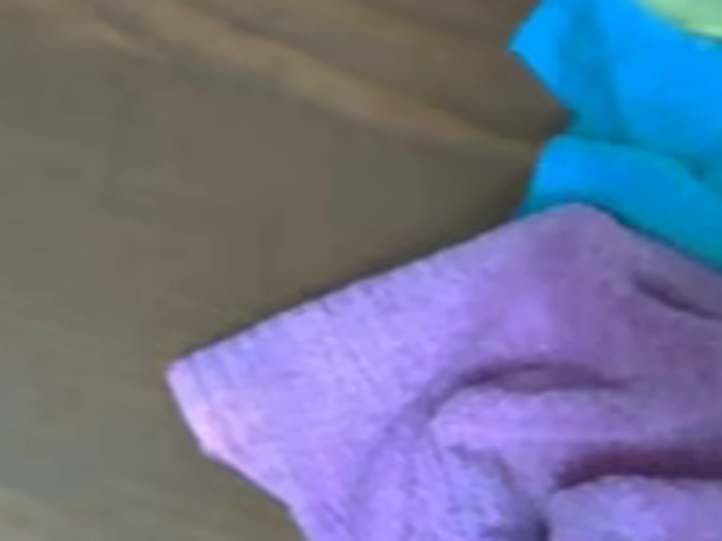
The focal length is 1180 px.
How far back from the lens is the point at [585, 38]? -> 42.1 cm
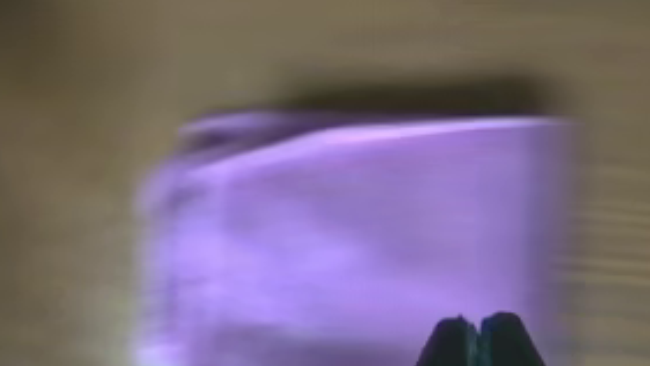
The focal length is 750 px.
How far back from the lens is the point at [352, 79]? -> 31.9 cm
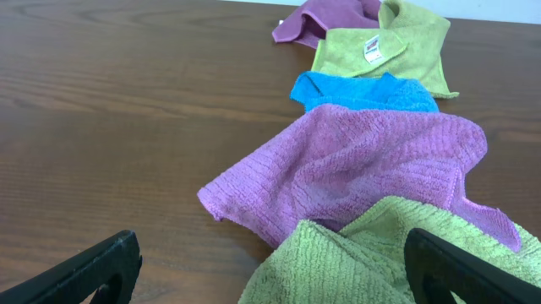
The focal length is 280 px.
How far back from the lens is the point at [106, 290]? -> 8.2 cm
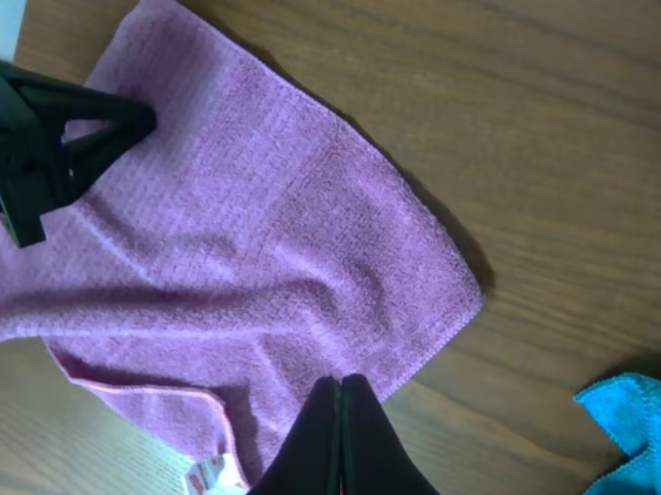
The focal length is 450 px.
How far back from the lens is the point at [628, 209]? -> 22.6 cm
